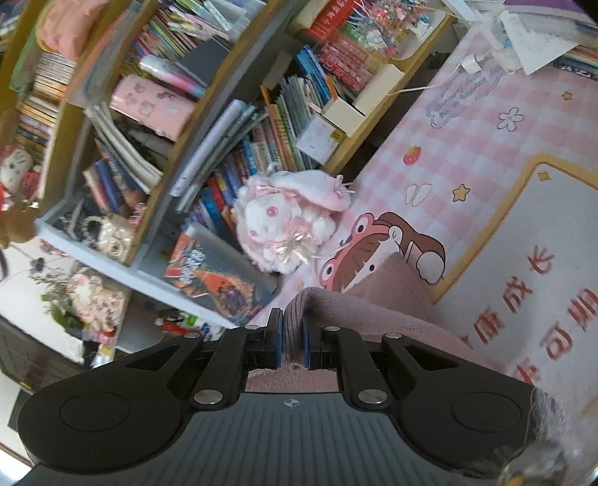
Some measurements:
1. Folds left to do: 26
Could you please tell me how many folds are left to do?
There are 26 folds left to do.
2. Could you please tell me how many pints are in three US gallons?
There are 24 US pints in three US gallons.
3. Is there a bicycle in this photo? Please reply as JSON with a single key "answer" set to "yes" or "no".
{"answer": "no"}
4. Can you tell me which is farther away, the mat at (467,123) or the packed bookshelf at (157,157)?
The packed bookshelf
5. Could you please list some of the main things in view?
Shelves, books, a plush toy, pink cloth, checked desk mat
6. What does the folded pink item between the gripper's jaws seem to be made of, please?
Soft fabric
